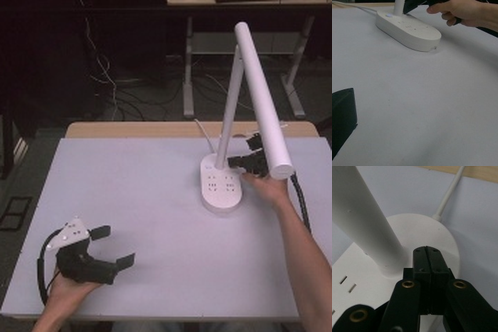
Operator: Out of the spot at [336, 259] and the slanted post at [351, 212], which one is the farther away?
Robot: the spot at [336, 259]
Operator: From the camera, how far is the spot at [452, 256], in cm?
Robot: 11.6 centimetres
Operator: in the picture how much farther away the spot at [457, 254] is than the spot at [453, 300]
Answer in cm.
Robot: 5.4 centimetres
Operator: From this vantage point, how far off is the spot at [389, 207], in cm?
Robot: 19.8 centimetres
Operator: How far is it from the spot at [336, 259] over to the slanted post at [351, 212], in cm?
Robot: 13.6 centimetres
Operator: Report the depth value at the spot at [401, 237]. Answer in cm.
Robot: 13.3 centimetres
Operator: Along the viewing direction, how far away is the spot at [423, 248], in cm?
Robot: 9.8 centimetres
